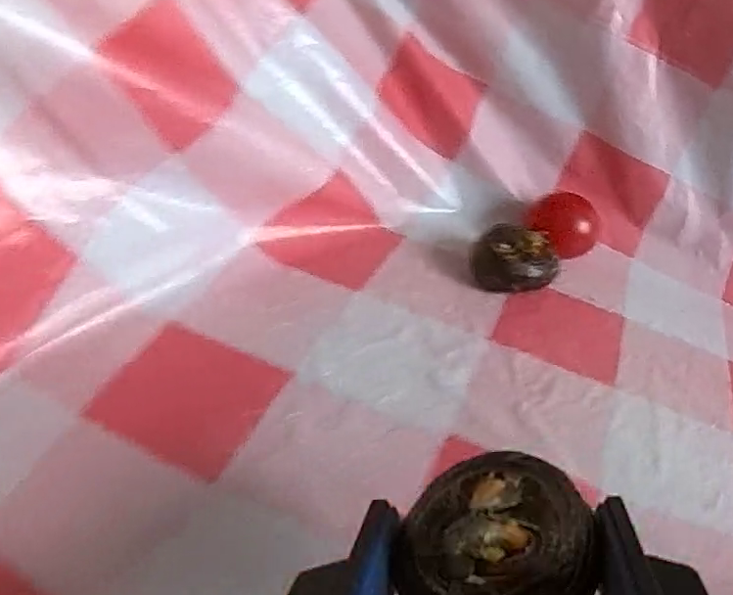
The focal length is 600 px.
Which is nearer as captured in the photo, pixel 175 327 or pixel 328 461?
pixel 328 461

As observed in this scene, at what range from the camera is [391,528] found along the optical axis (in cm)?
10.9

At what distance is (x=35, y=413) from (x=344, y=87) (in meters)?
0.198

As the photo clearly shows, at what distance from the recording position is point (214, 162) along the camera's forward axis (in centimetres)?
23.5

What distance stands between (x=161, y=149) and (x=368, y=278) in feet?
0.343

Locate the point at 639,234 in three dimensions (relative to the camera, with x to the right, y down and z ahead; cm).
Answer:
(15.0, -3.8, 31.2)

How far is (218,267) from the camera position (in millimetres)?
250

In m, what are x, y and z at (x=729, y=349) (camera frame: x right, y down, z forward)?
(0.180, 0.023, 0.261)

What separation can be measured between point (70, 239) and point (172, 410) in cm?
7.4

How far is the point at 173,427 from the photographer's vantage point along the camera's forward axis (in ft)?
0.605

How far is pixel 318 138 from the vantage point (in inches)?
10.62

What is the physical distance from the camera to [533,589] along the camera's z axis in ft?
0.297

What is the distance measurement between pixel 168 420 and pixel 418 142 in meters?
0.192

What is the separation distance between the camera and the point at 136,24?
200 millimetres

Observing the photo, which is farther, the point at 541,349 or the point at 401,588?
the point at 541,349

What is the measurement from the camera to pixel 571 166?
12.35 inches

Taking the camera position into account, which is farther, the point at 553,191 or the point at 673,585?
the point at 553,191
